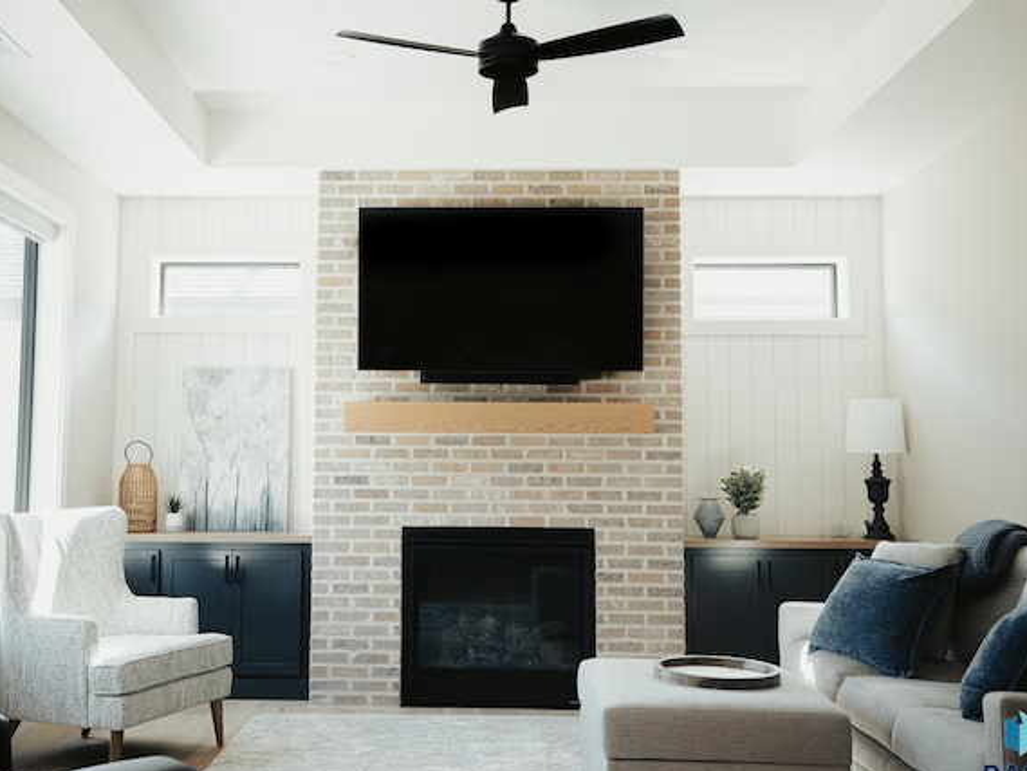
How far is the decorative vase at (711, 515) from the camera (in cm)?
509.8
